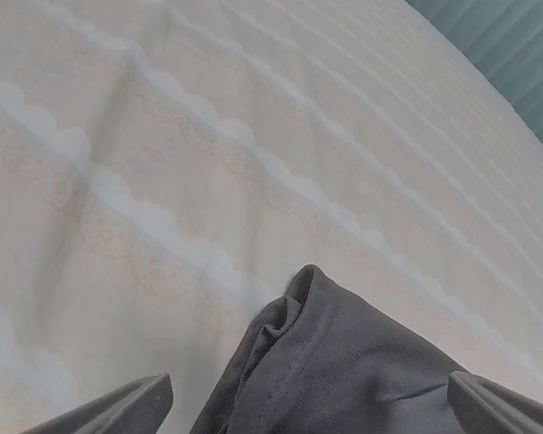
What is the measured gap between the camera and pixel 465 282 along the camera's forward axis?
214 millimetres

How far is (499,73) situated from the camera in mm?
1126

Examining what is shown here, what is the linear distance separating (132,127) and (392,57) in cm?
41.0

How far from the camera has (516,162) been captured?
0.494 metres

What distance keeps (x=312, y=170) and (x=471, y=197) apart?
0.713 ft

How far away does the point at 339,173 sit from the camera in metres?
0.208

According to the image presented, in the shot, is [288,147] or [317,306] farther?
[288,147]

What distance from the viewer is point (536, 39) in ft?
3.058

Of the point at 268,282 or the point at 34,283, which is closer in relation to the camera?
the point at 34,283

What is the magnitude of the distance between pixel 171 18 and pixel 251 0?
128mm

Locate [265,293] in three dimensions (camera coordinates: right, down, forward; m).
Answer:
(-0.003, 0.036, 0.140)

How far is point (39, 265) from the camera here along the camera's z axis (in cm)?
10.2

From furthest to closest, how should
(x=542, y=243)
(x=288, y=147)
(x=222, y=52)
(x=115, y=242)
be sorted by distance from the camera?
(x=542, y=243)
(x=222, y=52)
(x=288, y=147)
(x=115, y=242)

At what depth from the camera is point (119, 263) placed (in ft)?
0.391

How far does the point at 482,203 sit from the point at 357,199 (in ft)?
0.692

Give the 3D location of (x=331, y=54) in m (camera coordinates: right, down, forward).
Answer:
(0.062, -0.180, 0.305)

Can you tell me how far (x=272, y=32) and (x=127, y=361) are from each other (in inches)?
11.69

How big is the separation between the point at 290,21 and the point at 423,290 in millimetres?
310

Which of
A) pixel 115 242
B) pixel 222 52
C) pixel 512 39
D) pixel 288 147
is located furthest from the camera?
pixel 512 39

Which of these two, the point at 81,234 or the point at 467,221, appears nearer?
the point at 81,234

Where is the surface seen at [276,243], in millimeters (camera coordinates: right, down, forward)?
(3, 14, 157)

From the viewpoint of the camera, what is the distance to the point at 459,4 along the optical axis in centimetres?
104.1

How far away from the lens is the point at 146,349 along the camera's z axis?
107 mm
